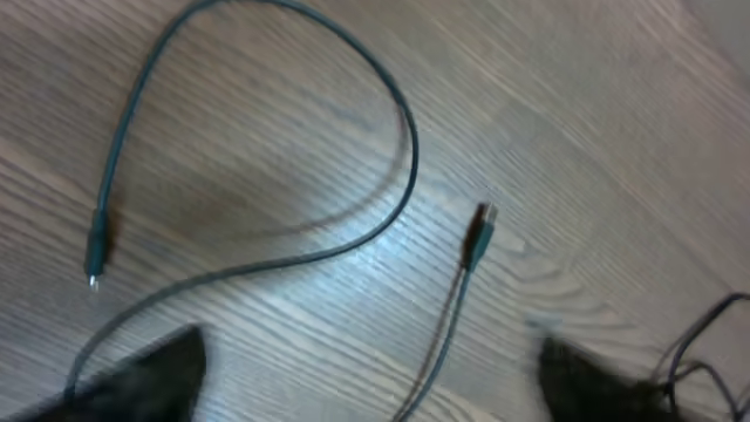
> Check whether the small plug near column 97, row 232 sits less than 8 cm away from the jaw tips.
nope
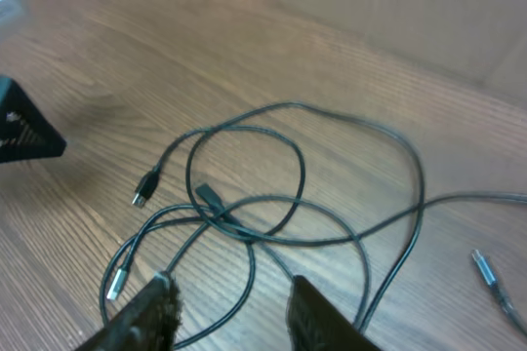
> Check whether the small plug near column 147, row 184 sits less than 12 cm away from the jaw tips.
nope
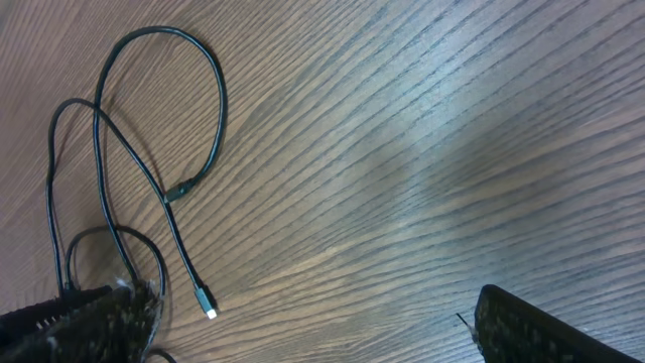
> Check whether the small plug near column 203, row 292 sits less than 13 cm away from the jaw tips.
nope
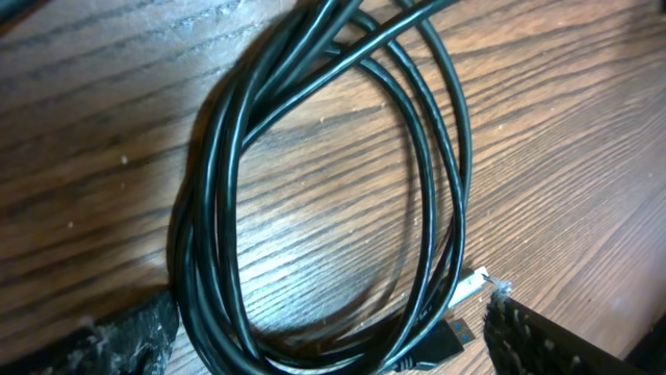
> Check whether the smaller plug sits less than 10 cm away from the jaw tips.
yep
